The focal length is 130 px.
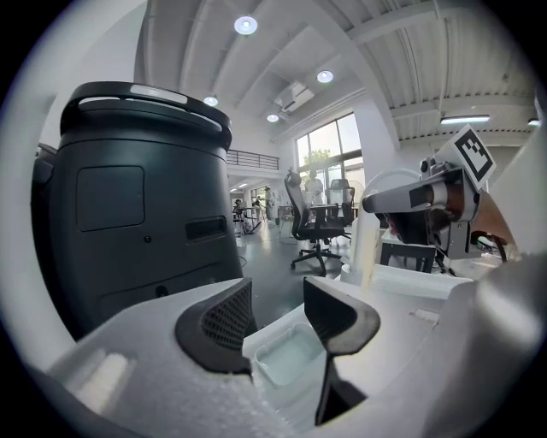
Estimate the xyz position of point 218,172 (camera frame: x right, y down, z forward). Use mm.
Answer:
(-172, -133, 363)

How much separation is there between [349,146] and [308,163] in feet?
6.37

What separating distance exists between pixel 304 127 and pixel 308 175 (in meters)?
2.20

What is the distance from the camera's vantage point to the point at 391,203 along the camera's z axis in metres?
0.12

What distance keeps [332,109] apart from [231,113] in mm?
4178

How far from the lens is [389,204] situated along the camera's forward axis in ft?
0.41

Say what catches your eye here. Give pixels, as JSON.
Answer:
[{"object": "container", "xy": [286, 354]}]

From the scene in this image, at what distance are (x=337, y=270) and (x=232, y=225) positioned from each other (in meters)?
1.36

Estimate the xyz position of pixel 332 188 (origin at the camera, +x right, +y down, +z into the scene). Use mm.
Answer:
(1033, -493, 2189)

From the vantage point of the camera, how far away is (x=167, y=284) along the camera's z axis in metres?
0.23

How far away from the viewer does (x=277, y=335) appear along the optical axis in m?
0.20

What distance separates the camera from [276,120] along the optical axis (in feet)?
16.61

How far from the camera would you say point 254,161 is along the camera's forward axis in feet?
19.39

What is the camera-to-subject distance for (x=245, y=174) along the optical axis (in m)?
5.79

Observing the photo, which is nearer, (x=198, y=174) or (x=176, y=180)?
(x=176, y=180)

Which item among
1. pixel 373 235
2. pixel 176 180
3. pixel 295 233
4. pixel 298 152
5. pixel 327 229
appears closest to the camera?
pixel 176 180

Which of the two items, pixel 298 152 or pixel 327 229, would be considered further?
pixel 298 152

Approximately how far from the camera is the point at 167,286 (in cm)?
22.2
